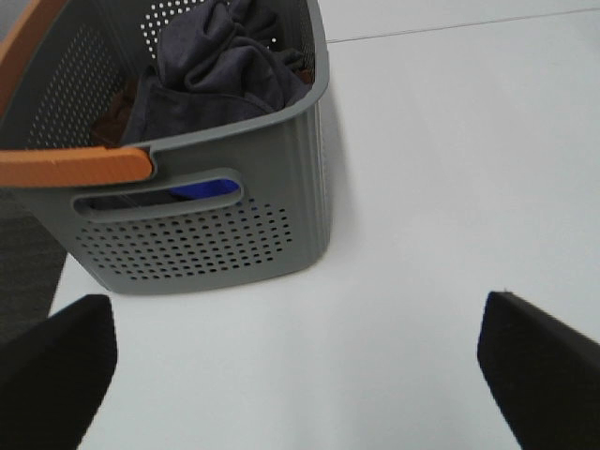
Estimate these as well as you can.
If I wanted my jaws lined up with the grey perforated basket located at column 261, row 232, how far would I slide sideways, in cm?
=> left by 2.7 cm
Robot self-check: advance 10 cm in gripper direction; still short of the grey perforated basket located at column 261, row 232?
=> yes
